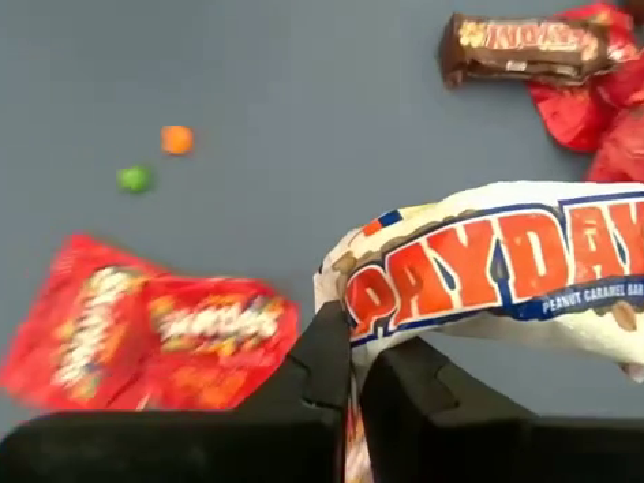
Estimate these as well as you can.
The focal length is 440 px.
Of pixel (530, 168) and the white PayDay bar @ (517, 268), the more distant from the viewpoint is pixel (530, 168).
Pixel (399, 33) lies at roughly 259 mm from the camera.
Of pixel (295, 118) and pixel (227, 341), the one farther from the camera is pixel (295, 118).
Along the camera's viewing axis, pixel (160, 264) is 228 mm out.
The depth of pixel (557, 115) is 246 mm.
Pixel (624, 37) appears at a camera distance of 255 mm.
